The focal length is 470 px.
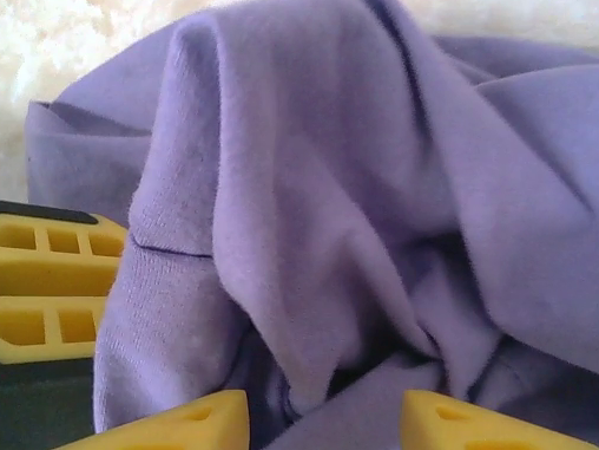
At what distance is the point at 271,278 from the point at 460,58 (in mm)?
138

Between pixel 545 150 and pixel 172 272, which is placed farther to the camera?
pixel 545 150

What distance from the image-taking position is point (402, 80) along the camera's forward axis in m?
0.11

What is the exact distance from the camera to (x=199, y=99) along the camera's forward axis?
0.266 ft

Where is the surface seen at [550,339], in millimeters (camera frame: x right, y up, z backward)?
(70, -32, -125)

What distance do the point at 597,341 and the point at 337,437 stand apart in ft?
0.25

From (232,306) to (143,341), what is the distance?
19mm

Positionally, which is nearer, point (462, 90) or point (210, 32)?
point (210, 32)

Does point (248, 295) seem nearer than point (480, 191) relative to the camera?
Yes

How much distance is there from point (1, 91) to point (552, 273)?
0.39 metres

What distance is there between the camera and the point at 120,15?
12.78 inches

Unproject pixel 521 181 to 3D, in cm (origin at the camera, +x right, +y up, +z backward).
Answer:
(6.1, 1.2, -12.5)

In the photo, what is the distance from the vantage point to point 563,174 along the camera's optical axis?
0.438ft

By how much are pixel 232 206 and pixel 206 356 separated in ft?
0.11

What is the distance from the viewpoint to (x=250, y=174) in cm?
8.2

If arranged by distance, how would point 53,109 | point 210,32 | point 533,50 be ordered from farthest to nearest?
point 53,109, point 533,50, point 210,32

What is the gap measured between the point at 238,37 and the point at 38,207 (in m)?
0.10

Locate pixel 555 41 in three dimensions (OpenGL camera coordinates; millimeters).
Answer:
(111, 79, -195)

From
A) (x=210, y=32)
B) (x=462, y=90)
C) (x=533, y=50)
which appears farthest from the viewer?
(x=533, y=50)

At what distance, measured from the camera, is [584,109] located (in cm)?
13.3

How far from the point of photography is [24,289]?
4.82 inches

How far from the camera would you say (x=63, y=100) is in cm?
23.4

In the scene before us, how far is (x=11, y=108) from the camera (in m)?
0.35
